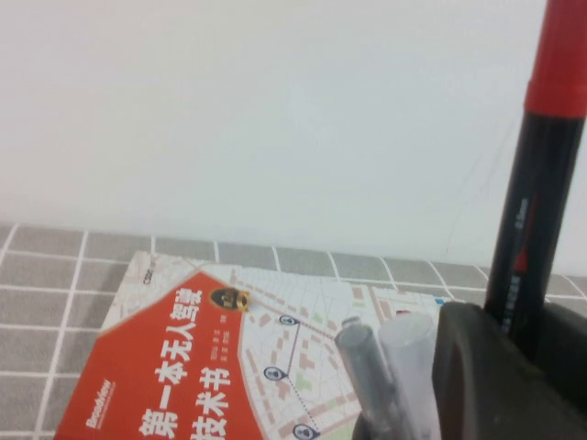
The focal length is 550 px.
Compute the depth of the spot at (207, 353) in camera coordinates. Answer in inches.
12.5
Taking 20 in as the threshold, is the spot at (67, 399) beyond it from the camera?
No.
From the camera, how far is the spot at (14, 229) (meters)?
0.428
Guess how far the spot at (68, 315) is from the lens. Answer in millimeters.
352
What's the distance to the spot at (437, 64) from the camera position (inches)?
16.1
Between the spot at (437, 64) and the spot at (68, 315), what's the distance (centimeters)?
30.8
